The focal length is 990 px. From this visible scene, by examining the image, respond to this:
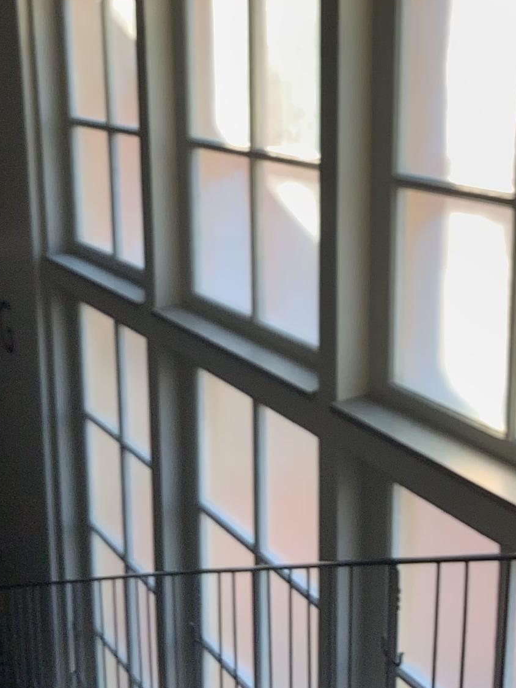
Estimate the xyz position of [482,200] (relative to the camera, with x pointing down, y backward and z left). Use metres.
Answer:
(-0.49, -3.36, -0.77)

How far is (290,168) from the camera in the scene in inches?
174

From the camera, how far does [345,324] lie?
3978 mm

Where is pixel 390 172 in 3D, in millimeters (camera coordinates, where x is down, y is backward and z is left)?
(-649, -3739, -506)

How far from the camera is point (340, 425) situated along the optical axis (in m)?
4.05

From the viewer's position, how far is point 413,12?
363 centimetres

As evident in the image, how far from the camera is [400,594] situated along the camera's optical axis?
4.16 m

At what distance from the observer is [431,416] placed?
3.77 metres

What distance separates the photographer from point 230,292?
495 cm

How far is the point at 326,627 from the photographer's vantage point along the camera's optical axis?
450cm

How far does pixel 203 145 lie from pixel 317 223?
115cm

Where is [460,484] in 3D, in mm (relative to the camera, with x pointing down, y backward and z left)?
(472, -3427, -681)

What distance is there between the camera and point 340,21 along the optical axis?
11.8ft
